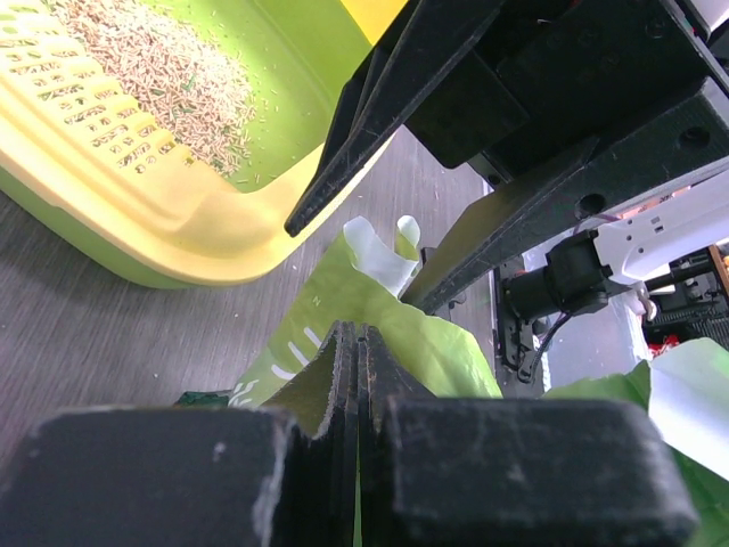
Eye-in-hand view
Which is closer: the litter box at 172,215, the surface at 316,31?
litter box at 172,215
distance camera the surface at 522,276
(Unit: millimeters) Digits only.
597
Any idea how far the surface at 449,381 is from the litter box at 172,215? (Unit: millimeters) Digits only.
153
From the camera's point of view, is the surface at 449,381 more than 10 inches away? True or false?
False
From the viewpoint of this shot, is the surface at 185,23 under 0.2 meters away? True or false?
False
